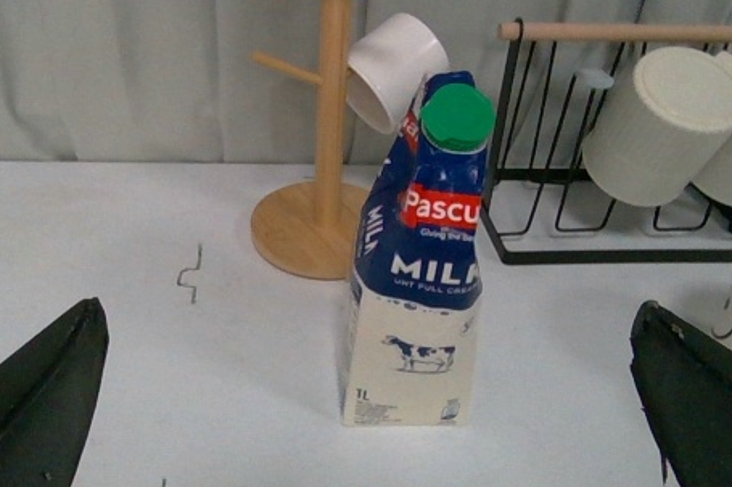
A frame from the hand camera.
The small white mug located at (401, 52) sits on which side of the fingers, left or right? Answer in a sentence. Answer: To reach the small white mug located at (401, 52), the hand has to go right.
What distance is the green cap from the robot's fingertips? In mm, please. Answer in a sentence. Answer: From the fingertips, the distance to the green cap comes to 200 millimetres.
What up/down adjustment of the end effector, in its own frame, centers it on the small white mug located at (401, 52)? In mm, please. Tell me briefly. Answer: It's 91 millimetres down in the gripper's frame.
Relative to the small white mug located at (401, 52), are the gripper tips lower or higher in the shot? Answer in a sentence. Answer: In the shot, the gripper tips appear lower than the small white mug located at (401, 52).
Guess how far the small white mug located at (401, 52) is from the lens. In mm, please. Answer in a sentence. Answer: The camera sees the small white mug located at (401, 52) at a depth of 470 millimetres.
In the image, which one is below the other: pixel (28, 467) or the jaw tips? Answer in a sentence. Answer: Pixel (28, 467) appears below the jaw tips in the image.
